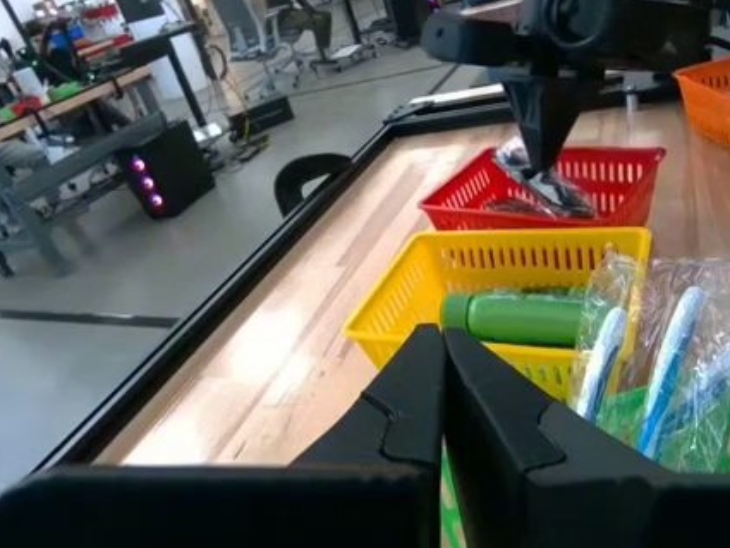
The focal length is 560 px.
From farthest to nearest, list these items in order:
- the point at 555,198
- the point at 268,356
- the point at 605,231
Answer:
the point at 268,356 → the point at 555,198 → the point at 605,231

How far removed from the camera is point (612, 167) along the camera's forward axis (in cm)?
47.8

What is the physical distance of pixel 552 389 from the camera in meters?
0.32

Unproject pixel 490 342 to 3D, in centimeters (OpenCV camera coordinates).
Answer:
(7.5, 4.1, 32.9)

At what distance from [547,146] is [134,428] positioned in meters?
0.39

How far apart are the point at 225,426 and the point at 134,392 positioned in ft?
0.34

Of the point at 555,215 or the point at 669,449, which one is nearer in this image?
the point at 669,449

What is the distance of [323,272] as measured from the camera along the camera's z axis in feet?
1.97

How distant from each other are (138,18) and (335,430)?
401.5 centimetres

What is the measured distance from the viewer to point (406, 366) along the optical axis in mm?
85

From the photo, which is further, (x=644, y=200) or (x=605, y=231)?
(x=644, y=200)

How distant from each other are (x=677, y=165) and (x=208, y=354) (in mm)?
502

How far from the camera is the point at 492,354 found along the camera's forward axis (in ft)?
0.29

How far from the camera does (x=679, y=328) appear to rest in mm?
225

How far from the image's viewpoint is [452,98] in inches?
38.28

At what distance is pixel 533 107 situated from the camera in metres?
0.38

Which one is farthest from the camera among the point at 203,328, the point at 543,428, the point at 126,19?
the point at 126,19

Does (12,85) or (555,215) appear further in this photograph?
(12,85)

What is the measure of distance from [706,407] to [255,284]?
1.561ft

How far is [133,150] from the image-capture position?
311.8cm

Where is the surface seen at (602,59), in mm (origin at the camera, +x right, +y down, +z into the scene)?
(152, -138, 347)

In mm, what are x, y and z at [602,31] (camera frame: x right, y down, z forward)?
(144, -147, 328)

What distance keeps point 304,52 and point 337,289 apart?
4301 millimetres
